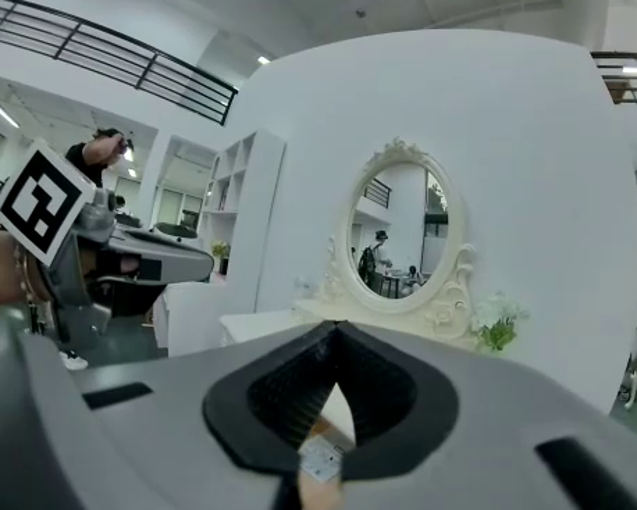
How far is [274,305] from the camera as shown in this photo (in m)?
1.381

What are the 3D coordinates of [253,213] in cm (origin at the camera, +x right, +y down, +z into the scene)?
(-46.7, -29.0, 145.2)

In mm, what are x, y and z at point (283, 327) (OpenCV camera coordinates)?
(-154, 316, 906)

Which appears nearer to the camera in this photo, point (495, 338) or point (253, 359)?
point (253, 359)

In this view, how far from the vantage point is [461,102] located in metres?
0.619

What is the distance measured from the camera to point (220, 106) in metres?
3.123

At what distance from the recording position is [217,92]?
9.700 feet

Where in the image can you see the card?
(321,462)

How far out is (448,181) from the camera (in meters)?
0.634

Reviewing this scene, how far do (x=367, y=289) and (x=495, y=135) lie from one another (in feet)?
2.671

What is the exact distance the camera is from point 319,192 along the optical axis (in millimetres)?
1184

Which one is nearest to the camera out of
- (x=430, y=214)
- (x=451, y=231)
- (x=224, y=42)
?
(x=451, y=231)

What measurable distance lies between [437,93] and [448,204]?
57.0 cm

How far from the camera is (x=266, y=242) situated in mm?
1537

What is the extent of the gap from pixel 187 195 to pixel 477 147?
6.197m

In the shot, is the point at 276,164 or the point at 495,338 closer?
the point at 495,338

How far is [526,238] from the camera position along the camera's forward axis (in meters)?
0.490

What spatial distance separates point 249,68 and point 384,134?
4893mm
